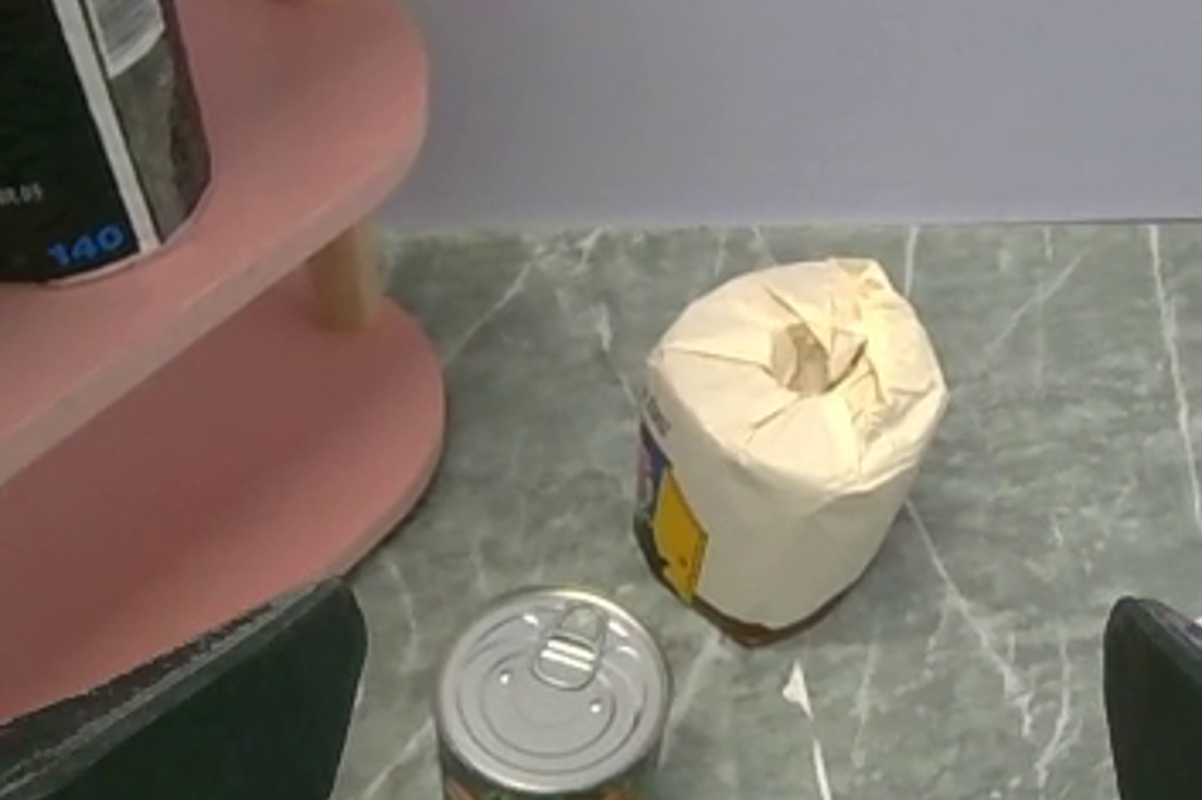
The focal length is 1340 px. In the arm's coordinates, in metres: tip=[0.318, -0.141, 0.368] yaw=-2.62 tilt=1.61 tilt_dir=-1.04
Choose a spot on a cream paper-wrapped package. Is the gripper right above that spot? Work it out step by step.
Cream paper-wrapped package: at (795, 386)
Going straight down, the gripper lands: below the image
Error right in the image: about 0.048 m
Error up in the image: about 0.277 m
Image right, in the arm's axes = (cos(yaw), sin(yaw)) = (cos(-2.62), sin(-2.62)) = (-0.867, -0.498)
Image up, in the arm's axes = (-sin(yaw), cos(yaw)) = (0.498, -0.867)
Move = error right * image right + error up * image up = 0.048 * (-0.867, -0.498) + 0.277 * (0.498, -0.867) = (0.096, -0.264) m
New position = tip + move = (0.318, -0.141) + (0.096, -0.264) = (0.414, -0.405) m
Length of the move = sqrt(0.096^2 + (-0.264)^2) = 0.281 m
Lined up (within 0.02 m)? 0.281 >= 0.02, so no
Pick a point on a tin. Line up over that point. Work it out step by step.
Tin: at (553, 692)
Going straight down, the gripper lands: below the image
Error right in the image: about -0.026 m
Error up in the image: about 0.138 m
Image right, in the arm's axes = (cos(yaw), sin(yaw)) = (cos(-2.62), sin(-2.62)) = (-0.867, -0.498)
Image up, in the arm's axes = (-sin(yaw), cos(yaw)) = (0.498, -0.867)
Move = error right * image right + error up * image up = -0.026 * (-0.867, -0.498) + 0.138 * (0.498, -0.867) = (0.091, -0.107) m
New position = tip + move = (0.318, -0.141) + (0.091, -0.107) = (0.409, -0.248) m
Length of the move = sqrt(0.091^2 + (-0.107)^2) = 0.140 m
Already lined up (within 0.02 m)? 0.140 >= 0.02, so no
